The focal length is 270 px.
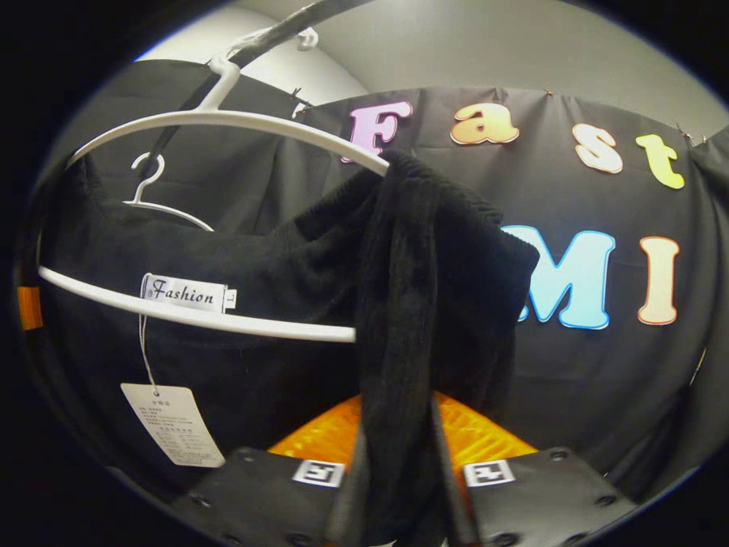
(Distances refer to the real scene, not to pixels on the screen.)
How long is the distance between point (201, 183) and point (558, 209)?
1.307 metres

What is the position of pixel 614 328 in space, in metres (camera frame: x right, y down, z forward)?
(0.668, 0.163, 0.437)

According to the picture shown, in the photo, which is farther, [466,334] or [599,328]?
[599,328]

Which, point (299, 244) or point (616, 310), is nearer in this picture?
point (299, 244)

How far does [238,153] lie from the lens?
966 mm

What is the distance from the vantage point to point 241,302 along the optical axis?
0.116m

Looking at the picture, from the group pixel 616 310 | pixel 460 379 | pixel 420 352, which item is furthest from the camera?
pixel 616 310

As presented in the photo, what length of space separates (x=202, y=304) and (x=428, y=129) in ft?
3.117

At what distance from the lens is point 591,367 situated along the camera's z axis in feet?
1.511

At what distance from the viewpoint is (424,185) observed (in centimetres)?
10.4

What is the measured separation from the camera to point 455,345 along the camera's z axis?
0.123 metres

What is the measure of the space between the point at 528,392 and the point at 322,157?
1162 mm

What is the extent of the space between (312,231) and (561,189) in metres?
0.758

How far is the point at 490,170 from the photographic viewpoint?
65.9 cm

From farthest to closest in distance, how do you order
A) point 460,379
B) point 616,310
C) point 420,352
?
1. point 616,310
2. point 460,379
3. point 420,352

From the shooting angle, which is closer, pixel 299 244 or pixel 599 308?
pixel 299 244

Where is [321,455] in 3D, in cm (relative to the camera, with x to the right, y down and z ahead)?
(-1.9, 7.2, 7.0)

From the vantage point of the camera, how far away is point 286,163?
931 mm

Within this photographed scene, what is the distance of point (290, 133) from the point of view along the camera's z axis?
0.091m

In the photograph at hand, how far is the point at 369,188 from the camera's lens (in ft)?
0.395

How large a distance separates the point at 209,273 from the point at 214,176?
3.620 feet

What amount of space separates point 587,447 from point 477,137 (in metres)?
1.273

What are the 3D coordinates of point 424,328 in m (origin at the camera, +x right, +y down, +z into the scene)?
(0.024, 0.026, 0.103)
